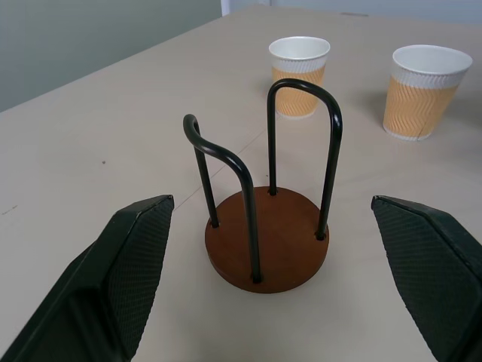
Operator: Estimate the distance from the camera to the cup at (412, 84). Round it.
Robot: Around 12 inches
Operator: In the real world, how long is the cup at (412, 84)? Round it.
Robot: Around 4 inches
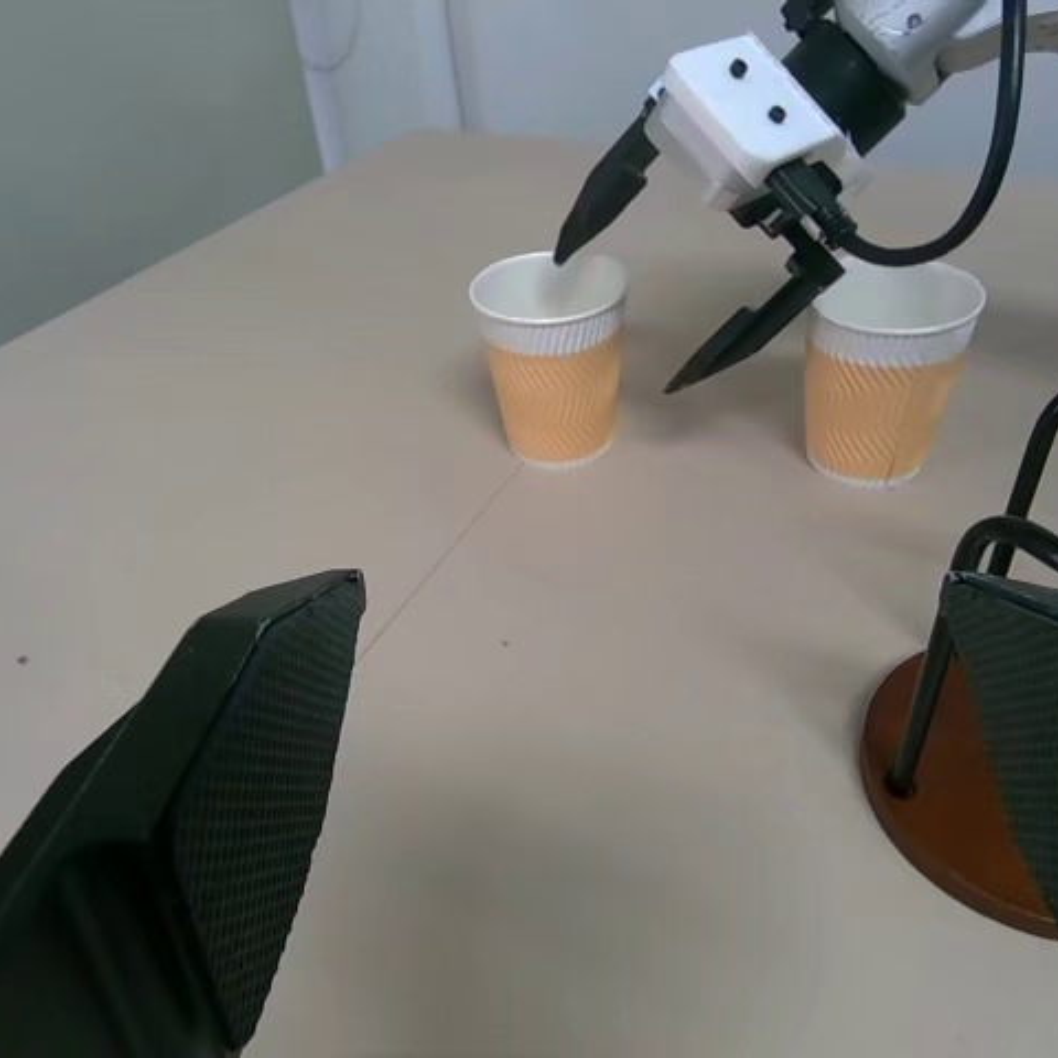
Operator: Estimate the distance from the camera to the cup at (552, 320). Round it.
Robot: Around 14 inches
